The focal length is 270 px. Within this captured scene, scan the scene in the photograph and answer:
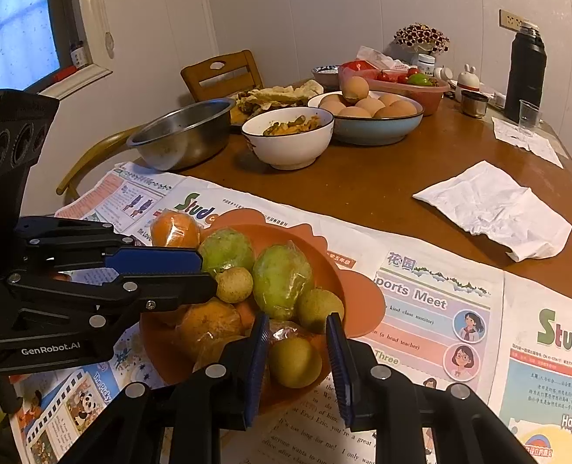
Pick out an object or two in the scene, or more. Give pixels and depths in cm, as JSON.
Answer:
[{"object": "small brown fruit", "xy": [294, 362], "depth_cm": 11.0}]

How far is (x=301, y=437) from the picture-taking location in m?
0.114

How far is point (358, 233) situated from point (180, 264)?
0.142 meters

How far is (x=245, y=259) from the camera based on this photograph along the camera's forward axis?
18.0 centimetres

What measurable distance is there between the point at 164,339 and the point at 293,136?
0.226m

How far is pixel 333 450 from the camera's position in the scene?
106 mm

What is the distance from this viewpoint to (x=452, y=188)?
258 millimetres

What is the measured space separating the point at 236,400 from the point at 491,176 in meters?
0.371

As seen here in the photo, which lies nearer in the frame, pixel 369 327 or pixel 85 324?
pixel 85 324

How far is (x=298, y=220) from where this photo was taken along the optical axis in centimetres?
24.5

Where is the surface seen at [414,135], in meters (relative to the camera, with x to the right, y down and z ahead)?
(0.205, -0.161, 0.381)

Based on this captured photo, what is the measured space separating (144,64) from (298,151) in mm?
1078

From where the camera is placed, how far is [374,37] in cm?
80.6

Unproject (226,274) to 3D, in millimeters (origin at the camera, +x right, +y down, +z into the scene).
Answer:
(-35, 25, 153)

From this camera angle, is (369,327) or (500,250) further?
(500,250)

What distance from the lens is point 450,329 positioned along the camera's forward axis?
14.7 centimetres

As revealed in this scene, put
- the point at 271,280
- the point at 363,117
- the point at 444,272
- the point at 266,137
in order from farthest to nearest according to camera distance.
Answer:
the point at 363,117, the point at 266,137, the point at 444,272, the point at 271,280

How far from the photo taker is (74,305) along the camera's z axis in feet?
0.264
